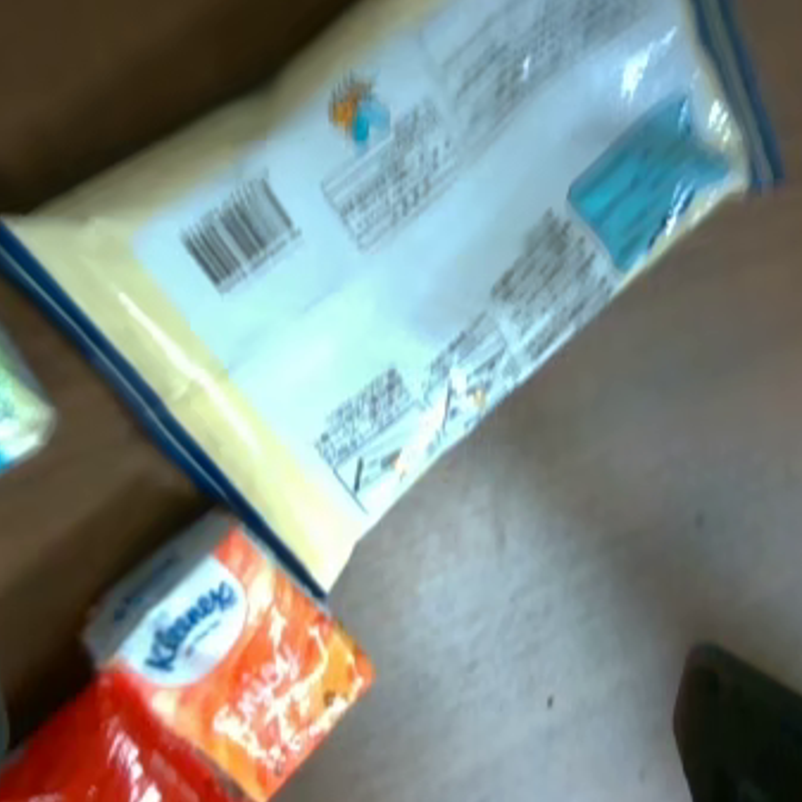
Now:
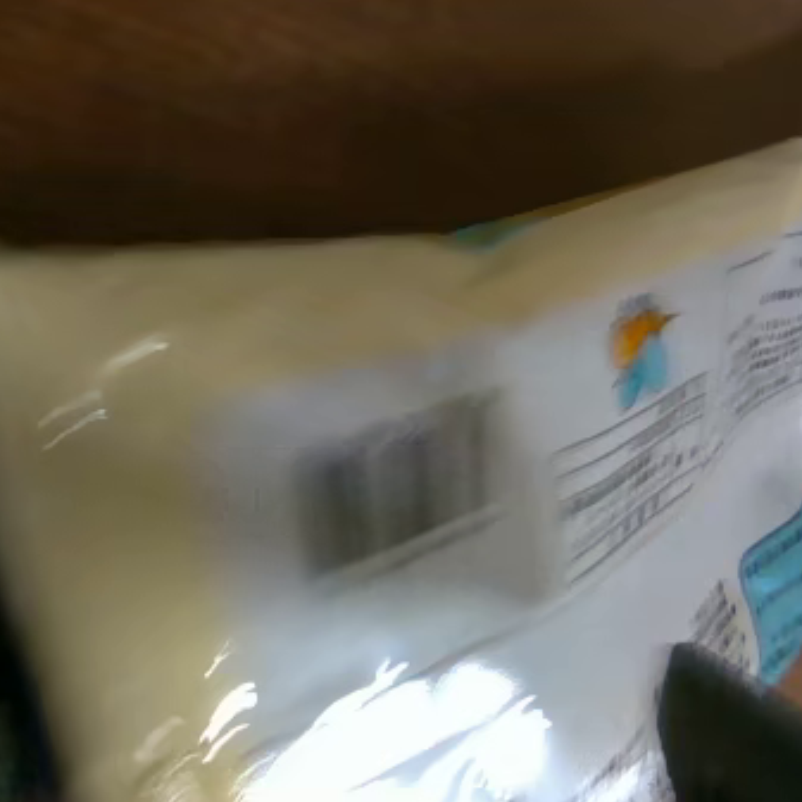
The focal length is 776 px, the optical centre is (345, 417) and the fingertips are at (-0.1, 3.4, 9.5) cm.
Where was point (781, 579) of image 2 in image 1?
[613, 191]
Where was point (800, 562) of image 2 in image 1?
[628, 175]
